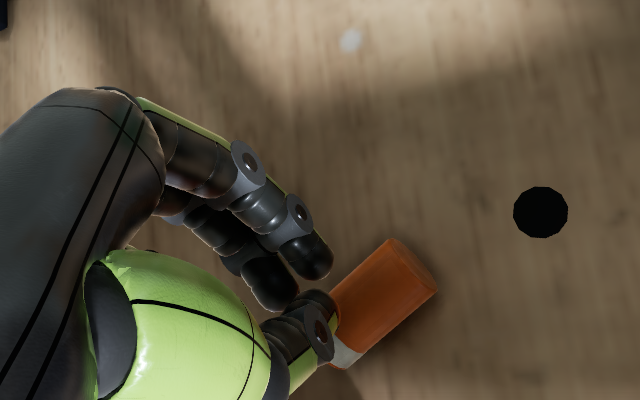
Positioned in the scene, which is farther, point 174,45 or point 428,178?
point 174,45

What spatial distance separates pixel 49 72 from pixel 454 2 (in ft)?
0.784

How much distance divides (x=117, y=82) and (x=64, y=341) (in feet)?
0.873

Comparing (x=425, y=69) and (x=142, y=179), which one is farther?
(x=425, y=69)

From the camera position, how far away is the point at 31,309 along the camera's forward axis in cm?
8.0

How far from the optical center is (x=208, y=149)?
158mm

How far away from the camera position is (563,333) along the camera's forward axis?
205 mm

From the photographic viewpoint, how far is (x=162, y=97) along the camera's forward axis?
30.6 centimetres

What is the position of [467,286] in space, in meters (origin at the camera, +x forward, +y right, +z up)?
(0.222, 0.055, -0.032)

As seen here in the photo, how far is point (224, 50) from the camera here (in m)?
0.292

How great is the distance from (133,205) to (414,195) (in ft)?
0.465

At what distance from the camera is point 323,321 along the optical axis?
0.171 m

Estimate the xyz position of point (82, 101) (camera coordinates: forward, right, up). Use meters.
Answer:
(0.124, -0.049, 0.020)

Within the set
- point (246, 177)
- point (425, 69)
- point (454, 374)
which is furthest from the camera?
point (425, 69)

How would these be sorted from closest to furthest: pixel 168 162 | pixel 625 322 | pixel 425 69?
1. pixel 168 162
2. pixel 625 322
3. pixel 425 69

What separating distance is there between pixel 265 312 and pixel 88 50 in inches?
7.37

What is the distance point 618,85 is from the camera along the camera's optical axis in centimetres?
20.8

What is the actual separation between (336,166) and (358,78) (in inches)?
1.53

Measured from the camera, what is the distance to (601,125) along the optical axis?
0.209 m

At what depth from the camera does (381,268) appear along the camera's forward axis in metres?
0.211

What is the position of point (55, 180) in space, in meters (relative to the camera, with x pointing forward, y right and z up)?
(0.100, -0.044, 0.003)

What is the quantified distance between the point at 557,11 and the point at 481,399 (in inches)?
5.67
